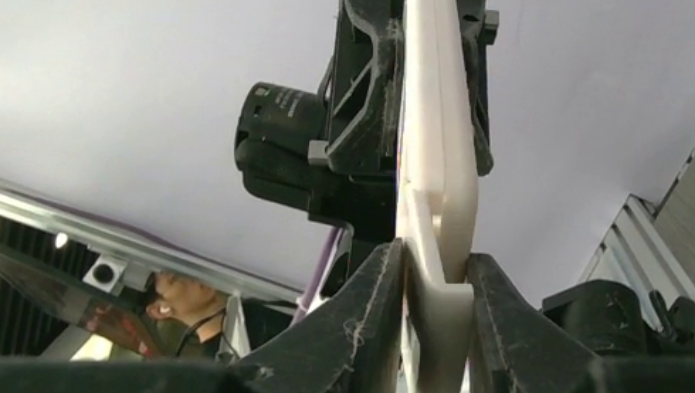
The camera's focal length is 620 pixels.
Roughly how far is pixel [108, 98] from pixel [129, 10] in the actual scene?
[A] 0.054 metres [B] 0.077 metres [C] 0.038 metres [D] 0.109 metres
D
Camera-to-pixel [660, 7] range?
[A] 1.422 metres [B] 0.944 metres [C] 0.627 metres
C
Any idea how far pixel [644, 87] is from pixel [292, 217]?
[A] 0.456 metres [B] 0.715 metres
A
